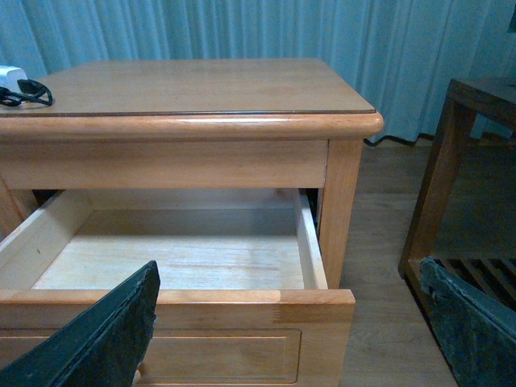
### Should the end effector go left or right so it's aligned with the charger at <23, 92>?
Left

### The charger at <23, 92>: how far in front of the fingers, along the direction the hand points in m? No need to be exact.
0.28 meters

